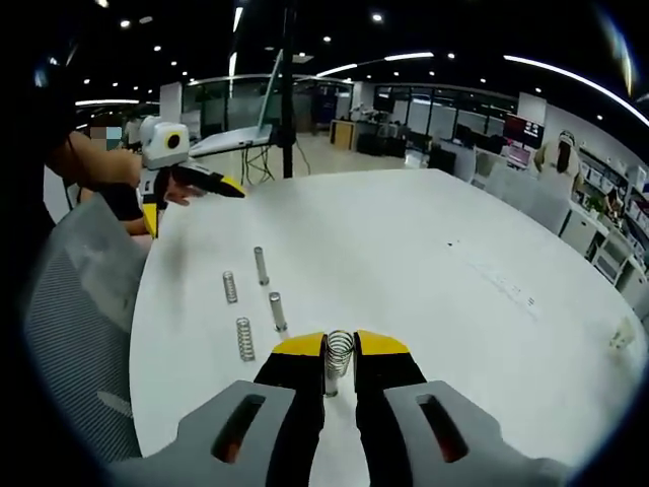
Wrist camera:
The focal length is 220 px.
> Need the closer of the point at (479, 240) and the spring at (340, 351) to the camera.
The spring at (340, 351).
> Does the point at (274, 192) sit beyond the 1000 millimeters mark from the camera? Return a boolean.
False
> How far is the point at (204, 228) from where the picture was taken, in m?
Approx. 0.402 meters.
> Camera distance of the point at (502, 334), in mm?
Approx. 215 millimeters.
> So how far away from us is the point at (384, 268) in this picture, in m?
Approx. 0.336 meters.
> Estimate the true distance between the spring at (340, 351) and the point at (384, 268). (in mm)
Approx. 238 millimeters.
